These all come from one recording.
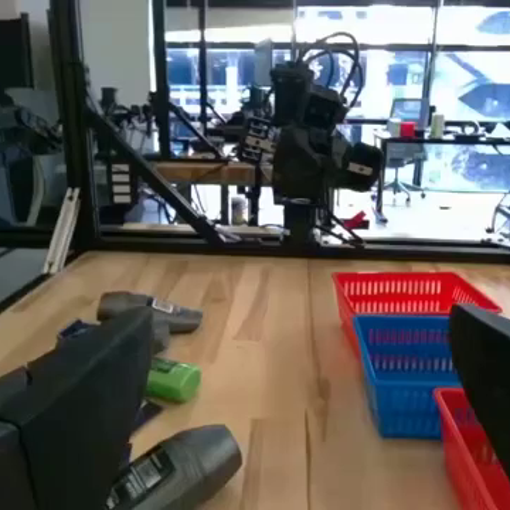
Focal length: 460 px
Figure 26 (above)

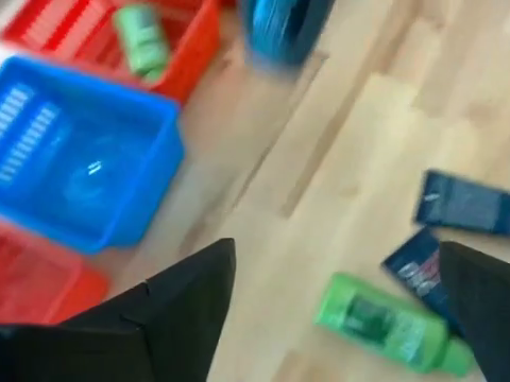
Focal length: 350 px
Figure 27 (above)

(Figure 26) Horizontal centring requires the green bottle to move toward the right.
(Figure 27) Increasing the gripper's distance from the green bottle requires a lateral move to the left.
